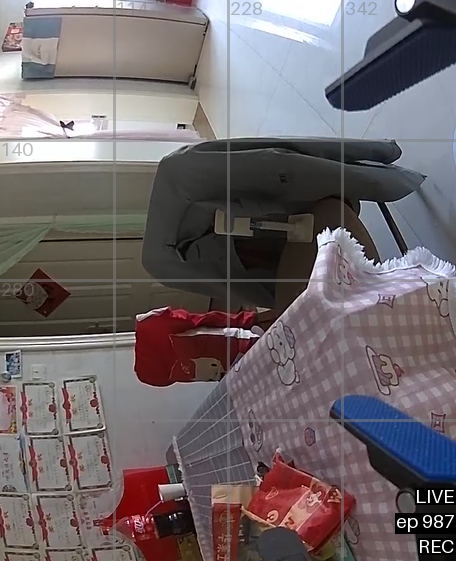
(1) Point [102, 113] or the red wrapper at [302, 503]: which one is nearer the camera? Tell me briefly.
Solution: The red wrapper at [302, 503] is closest.
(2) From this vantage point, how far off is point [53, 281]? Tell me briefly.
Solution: I'd say 7.6 ft.
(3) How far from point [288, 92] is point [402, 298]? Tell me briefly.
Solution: It comes to 5.2 ft.
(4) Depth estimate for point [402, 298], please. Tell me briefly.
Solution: It's 1.2 ft away.
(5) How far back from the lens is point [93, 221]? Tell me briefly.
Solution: Depth: 7.2 ft.
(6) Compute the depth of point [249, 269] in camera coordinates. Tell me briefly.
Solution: About 3.5 ft from the camera.
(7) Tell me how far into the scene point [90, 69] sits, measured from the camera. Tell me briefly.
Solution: 9.0 ft from the camera.
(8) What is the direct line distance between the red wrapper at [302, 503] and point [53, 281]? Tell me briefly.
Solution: Just about 8.0 ft.
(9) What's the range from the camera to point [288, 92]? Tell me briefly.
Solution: Roughly 5.3 ft.
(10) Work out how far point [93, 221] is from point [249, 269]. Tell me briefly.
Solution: ~5.1 ft
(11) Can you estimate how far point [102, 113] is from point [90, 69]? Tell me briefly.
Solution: Straight line: 1.9 ft.
